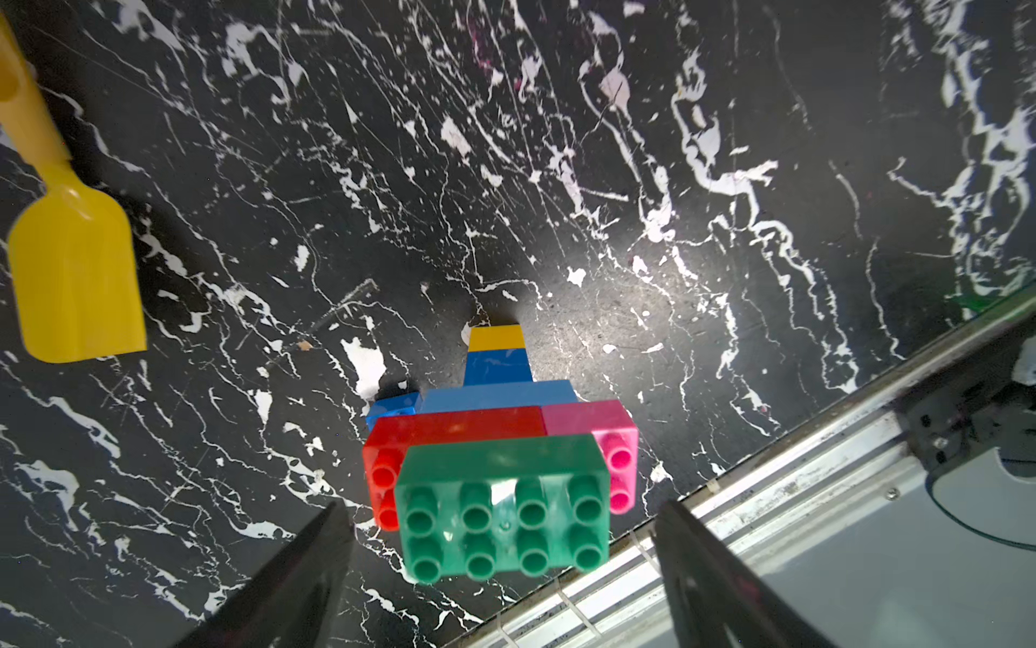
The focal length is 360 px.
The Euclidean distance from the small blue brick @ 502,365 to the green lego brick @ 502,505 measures 8.9 cm.
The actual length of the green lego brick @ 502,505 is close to 5.9 cm.
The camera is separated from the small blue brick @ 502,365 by 18.8 cm.
